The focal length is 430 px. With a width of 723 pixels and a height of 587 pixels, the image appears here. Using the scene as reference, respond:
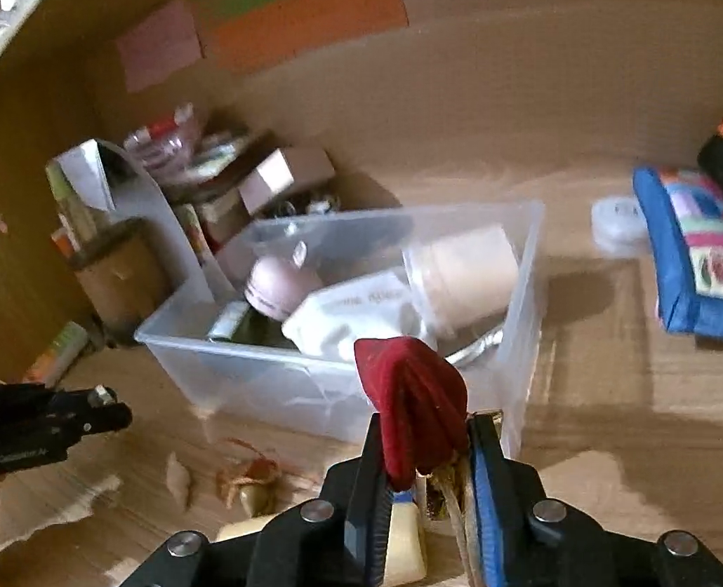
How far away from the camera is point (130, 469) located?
0.907ft

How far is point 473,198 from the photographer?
0.406 meters

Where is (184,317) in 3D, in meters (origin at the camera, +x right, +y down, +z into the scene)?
(-0.139, 0.017, 0.317)

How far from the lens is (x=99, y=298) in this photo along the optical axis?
387 mm

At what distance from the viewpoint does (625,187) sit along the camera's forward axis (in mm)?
332

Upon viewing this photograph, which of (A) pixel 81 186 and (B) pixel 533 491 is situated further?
(A) pixel 81 186

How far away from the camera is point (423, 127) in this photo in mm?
384

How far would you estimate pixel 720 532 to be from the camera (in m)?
0.122

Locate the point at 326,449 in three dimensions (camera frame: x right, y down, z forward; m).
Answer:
(-0.023, 0.092, 0.247)

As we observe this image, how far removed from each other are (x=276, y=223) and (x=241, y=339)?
11.3cm

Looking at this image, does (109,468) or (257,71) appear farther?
(257,71)

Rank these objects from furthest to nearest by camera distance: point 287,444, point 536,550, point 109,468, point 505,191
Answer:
point 505,191 > point 109,468 > point 287,444 > point 536,550

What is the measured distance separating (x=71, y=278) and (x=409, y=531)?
546 mm

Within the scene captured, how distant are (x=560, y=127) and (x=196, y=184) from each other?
1.108ft

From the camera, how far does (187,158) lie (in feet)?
1.325

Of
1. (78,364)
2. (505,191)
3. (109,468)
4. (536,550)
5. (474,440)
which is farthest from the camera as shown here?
(78,364)

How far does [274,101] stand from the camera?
425 millimetres

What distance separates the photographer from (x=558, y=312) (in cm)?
28.6

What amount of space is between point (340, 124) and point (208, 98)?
17.3cm

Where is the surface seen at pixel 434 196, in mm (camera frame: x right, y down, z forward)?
(71, -98, 422)

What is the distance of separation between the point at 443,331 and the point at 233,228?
0.271 meters

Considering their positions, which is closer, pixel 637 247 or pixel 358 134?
pixel 637 247

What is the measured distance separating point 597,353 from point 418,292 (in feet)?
0.399
